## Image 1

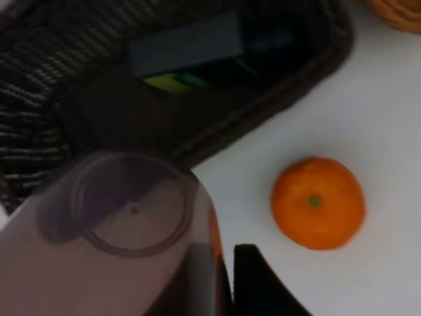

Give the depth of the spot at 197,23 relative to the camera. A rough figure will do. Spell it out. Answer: eleven inches
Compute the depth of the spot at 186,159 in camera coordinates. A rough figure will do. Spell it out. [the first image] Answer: eleven inches
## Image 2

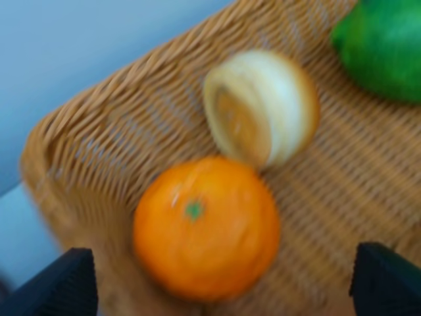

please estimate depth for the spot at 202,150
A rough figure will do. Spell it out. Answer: eleven inches
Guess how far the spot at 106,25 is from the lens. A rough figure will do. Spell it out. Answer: eleven inches
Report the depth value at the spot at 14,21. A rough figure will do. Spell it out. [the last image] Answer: ten inches
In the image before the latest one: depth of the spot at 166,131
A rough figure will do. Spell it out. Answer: fifteen inches
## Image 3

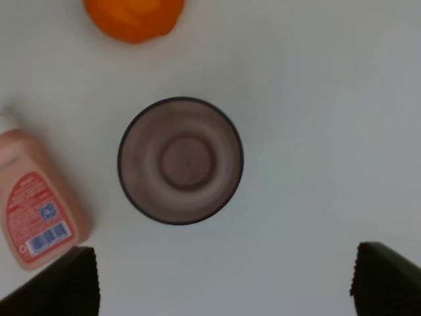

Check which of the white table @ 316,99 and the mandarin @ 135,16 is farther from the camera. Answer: the white table
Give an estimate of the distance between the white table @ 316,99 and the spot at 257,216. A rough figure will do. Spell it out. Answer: four inches
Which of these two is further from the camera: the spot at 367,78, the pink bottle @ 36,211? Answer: the spot at 367,78
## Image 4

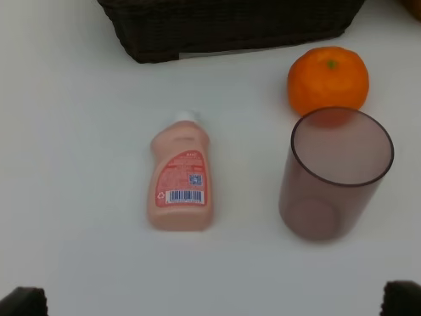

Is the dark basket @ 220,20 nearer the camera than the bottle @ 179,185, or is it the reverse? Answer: the bottle
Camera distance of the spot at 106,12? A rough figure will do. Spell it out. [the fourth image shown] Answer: nineteen inches
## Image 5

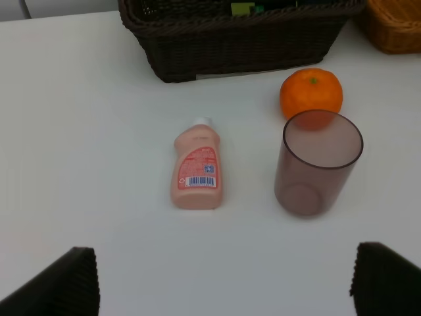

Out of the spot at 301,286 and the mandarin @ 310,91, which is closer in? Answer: the spot at 301,286
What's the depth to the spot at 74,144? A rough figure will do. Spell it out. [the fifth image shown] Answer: eighteen inches
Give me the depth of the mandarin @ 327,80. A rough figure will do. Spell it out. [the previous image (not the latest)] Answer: eighteen inches
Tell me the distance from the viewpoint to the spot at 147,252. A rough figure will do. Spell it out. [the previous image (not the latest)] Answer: seventeen inches
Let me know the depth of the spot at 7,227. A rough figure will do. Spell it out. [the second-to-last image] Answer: seventeen inches
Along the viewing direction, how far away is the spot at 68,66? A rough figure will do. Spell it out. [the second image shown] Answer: eleven inches
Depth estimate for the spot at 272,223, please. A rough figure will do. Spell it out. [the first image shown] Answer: fourteen inches
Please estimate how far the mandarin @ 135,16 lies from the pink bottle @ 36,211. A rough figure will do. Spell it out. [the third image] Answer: six inches
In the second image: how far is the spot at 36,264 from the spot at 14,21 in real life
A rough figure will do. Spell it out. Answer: six inches
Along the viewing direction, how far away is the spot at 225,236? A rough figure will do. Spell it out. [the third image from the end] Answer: thirteen inches
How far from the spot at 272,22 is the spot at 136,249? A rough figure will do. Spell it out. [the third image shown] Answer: eight inches
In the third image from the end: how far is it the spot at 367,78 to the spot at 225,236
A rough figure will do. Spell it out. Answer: seven inches
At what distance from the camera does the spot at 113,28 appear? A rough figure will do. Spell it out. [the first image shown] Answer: fifteen inches
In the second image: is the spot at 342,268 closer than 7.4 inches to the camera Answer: no
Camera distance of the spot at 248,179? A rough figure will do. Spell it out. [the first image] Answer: fifteen inches
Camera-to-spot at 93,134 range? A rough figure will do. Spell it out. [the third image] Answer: twelve inches
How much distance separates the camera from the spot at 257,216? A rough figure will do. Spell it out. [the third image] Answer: thirteen inches
